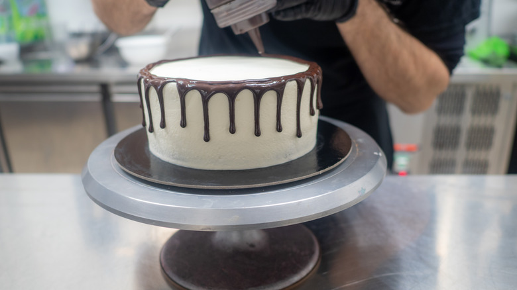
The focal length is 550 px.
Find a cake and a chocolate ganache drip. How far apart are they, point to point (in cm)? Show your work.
Cake: pixel (230, 110), depth ≈ 55.0 cm
Chocolate ganache drip: pixel (229, 93), depth ≈ 54.6 cm
Offset across the image ≈ 1.7 cm
Depth offset = 55.0 - 54.6 = 0.4 cm
Distance = √(offset across the image² + depth offset²) = √(1.7² + 0.4²) = 1.7 cm
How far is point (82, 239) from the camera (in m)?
0.618
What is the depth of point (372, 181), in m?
0.554
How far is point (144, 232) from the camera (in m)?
0.635
